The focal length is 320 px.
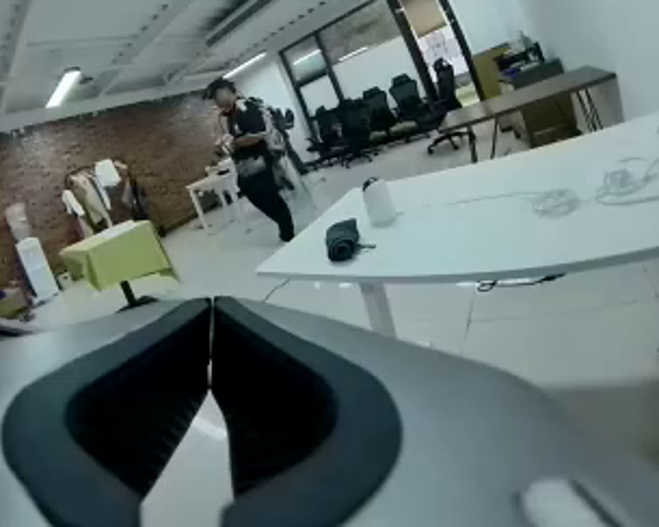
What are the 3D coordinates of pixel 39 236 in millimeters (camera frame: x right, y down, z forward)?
(-3794, -71, 3378)

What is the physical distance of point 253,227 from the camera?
155.03 inches

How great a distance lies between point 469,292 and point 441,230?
3.670 feet

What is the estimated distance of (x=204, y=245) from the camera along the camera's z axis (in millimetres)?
3830

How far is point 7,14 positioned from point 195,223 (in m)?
4.079

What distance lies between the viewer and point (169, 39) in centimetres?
341.1

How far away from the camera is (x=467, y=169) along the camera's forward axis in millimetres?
1006

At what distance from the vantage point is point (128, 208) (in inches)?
168.90

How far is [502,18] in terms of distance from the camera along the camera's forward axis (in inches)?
150.90

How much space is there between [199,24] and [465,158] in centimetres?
382.1

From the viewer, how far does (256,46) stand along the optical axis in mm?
4364

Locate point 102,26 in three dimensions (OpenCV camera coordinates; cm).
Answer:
(-233.6, -243.1, 228.0)

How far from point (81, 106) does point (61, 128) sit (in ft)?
1.539

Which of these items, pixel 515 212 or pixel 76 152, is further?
pixel 76 152

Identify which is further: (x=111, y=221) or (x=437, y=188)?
(x=111, y=221)

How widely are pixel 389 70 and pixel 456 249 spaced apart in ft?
15.940

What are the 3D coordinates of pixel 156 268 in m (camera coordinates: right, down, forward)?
(-1.304, 0.106, 2.374)

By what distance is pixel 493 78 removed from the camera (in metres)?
4.316

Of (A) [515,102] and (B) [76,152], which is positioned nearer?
(A) [515,102]

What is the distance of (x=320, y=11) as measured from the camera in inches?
161.77

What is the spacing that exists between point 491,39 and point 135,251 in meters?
5.291

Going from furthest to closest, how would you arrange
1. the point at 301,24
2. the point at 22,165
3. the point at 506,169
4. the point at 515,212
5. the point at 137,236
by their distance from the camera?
the point at 301,24 > the point at 22,165 > the point at 137,236 > the point at 506,169 > the point at 515,212

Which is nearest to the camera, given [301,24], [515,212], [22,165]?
[515,212]
